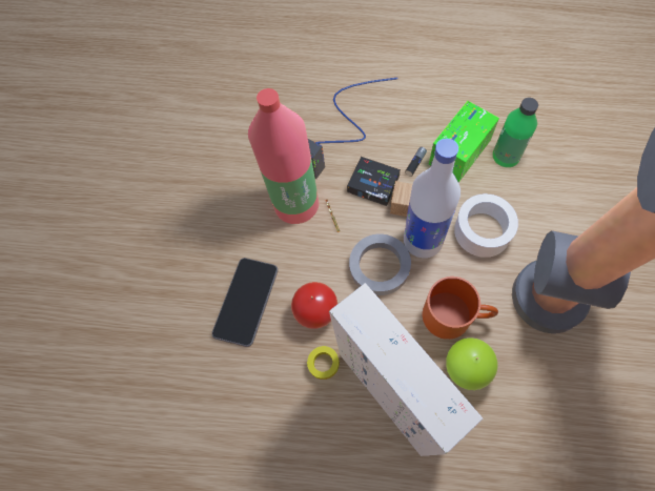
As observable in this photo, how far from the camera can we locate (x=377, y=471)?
2.534ft

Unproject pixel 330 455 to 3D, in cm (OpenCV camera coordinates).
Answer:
(0.7, 33.2, 78.7)

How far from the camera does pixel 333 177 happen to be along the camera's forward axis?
99.0 cm

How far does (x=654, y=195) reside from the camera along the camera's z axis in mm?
420

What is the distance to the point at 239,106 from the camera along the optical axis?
107.6cm

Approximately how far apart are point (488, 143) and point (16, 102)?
39.74 inches

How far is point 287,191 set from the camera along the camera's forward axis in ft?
2.758

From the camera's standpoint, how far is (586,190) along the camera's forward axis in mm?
938

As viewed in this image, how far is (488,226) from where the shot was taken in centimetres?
92.3

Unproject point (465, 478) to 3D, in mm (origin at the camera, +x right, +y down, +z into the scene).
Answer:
(215, 364, 757)

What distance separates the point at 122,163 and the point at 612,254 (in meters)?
0.907

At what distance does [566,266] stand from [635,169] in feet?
1.408

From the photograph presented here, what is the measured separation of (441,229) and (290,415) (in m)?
0.391

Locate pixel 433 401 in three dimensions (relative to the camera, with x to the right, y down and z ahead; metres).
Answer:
(0.120, 0.175, 0.549)

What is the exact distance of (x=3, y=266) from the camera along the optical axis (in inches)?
37.90

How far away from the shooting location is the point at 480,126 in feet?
3.032
